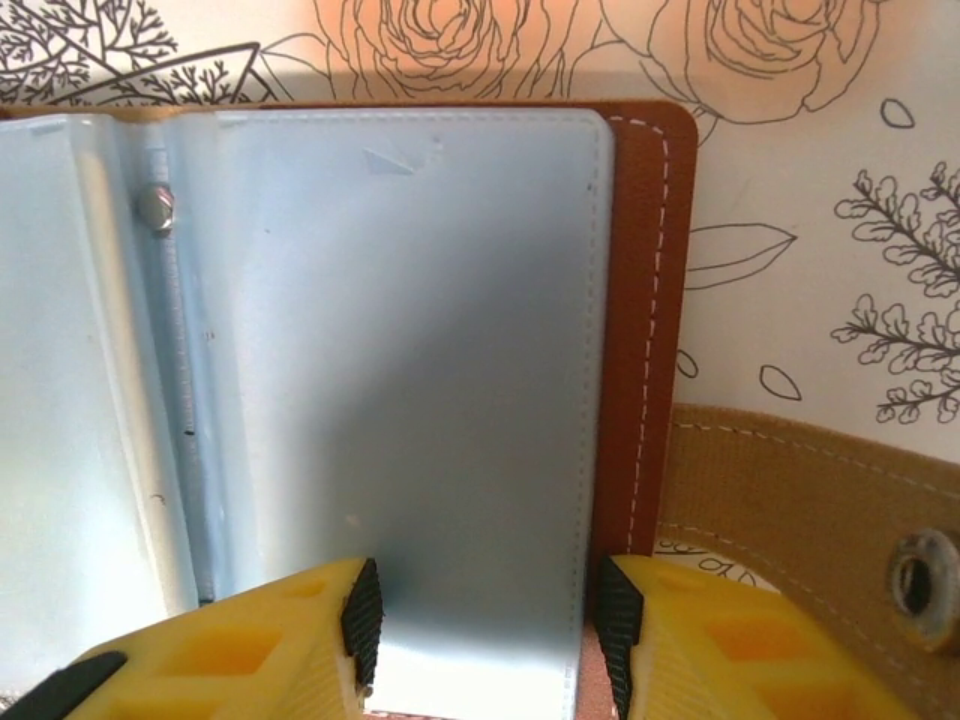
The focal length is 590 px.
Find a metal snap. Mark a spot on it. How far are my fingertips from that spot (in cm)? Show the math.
Where the fingertips would meet: pixel (491, 582), depth ≈ 9.3 cm
Metal snap: pixel (924, 563), depth ≈ 6.0 cm
Ahead = object depth − fingertip depth = 6.0 − 9.3 = -3.3 cm
Right of the fingertips ≈ 4.4 cm
Down from the fingertips ≈ -1.4 cm
Straight-line distance = √(ahead² + right² + down²) = √((-3.3)² + 4.4² + (-1.4)²) = 5.7 cm
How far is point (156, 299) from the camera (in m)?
0.088
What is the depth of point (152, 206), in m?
0.085
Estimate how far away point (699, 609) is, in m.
0.070
